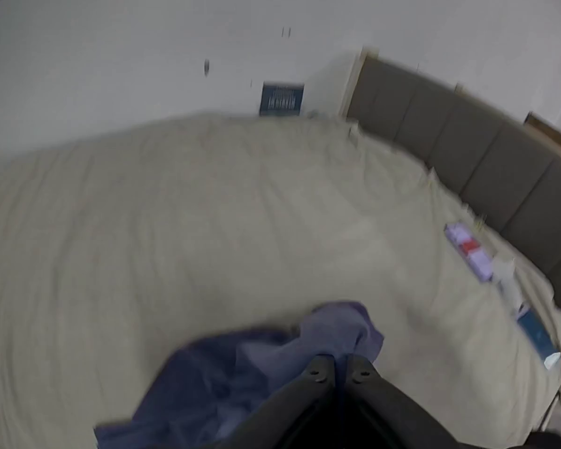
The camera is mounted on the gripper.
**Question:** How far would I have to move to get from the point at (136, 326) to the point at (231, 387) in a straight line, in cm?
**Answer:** ~15.1 centimetres

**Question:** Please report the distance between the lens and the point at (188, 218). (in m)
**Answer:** ~0.478 metres

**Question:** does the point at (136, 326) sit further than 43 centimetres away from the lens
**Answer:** no

